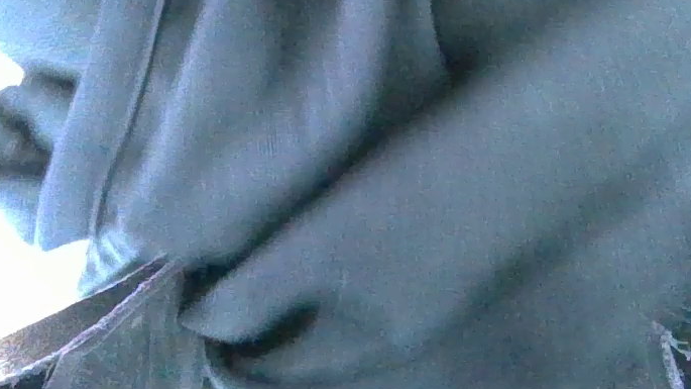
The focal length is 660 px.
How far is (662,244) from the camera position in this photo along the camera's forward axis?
9.9cm

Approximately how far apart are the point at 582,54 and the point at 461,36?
0.018 metres

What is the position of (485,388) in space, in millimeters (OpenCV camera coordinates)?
(24, 34, 113)

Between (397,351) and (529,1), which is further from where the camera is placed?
(397,351)

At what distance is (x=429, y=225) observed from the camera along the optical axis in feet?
0.343

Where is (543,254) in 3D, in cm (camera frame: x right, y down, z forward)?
(3.1, 0.9, 10.2)

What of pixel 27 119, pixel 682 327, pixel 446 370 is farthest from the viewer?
pixel 27 119

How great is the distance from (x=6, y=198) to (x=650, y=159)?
0.409 ft

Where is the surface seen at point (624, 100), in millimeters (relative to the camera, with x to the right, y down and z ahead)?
(41, -14, 93)

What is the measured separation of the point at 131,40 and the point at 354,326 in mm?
62

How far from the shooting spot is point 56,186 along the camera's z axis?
0.414 feet

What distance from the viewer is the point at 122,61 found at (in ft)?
0.378

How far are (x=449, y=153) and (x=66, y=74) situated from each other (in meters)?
0.076

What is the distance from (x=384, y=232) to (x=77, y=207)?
60 millimetres

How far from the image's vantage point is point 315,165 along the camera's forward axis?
0.108 m

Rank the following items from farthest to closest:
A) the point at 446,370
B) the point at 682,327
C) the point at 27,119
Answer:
the point at 27,119 → the point at 446,370 → the point at 682,327

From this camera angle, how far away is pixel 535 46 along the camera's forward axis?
0.310 feet

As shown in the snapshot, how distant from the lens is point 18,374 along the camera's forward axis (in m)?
0.075

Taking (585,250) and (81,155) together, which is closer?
(585,250)

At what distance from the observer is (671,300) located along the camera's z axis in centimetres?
10.0

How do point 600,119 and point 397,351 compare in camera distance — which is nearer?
point 600,119

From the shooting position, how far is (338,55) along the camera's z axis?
0.101 meters

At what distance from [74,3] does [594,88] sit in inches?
3.59
